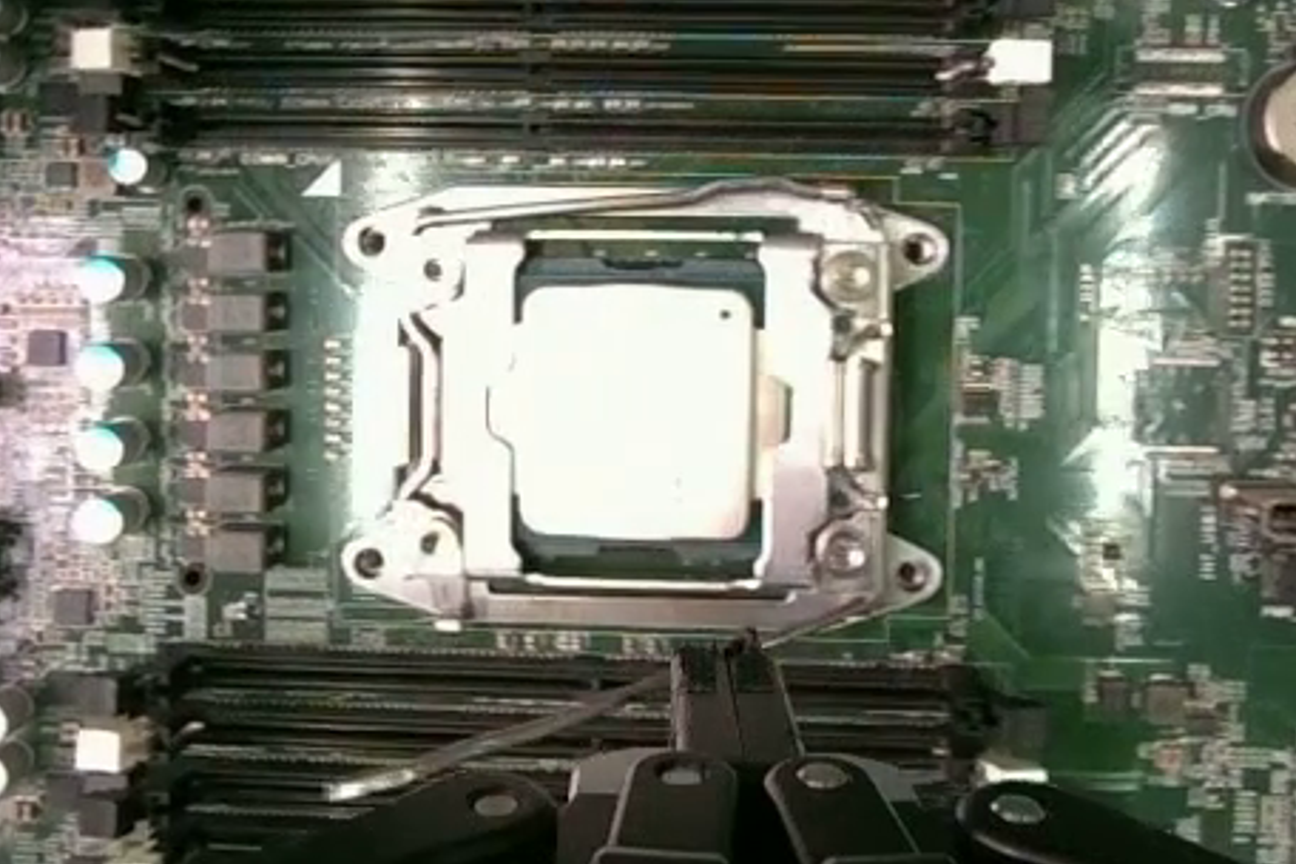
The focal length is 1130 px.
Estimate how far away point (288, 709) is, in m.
0.20
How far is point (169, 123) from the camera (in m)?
0.19
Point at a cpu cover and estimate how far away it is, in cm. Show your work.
Pixel: (856, 413)
Endpoints: (359, 401), (885, 410)
Size in the image = √((885 - 359)² + (410 - 401)²) = 526 px
Physical size ≈ 9.0 cm
Distance = focal length · physical size / size in the image = 1130 · 9.0 / 526 = 19.3 cm
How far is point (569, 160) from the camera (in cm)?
19.4
